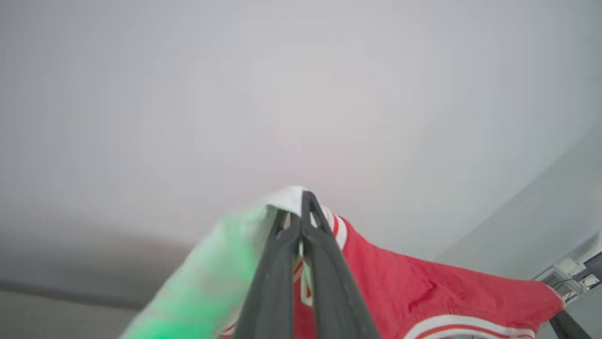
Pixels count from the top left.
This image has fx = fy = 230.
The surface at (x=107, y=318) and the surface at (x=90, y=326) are 27 millimeters apart.
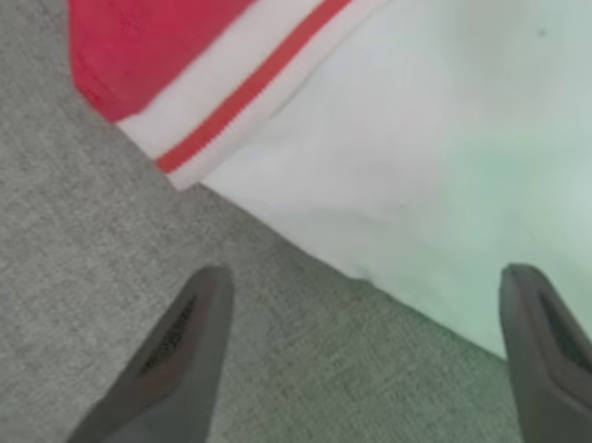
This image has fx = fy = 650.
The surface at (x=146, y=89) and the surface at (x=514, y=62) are 78 millimeters apart.
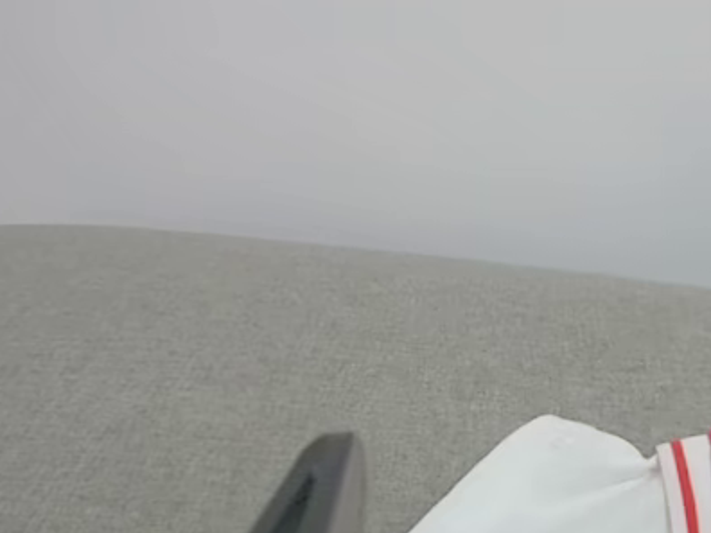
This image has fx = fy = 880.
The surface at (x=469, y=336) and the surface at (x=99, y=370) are 149 millimeters apart.
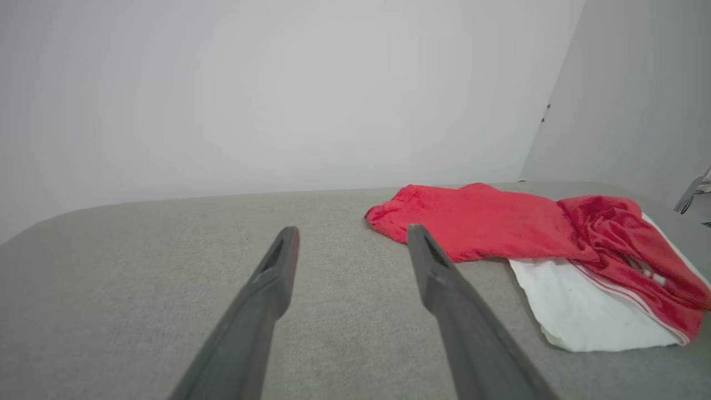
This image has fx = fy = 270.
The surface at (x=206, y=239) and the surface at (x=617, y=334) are 419 millimeters apart.
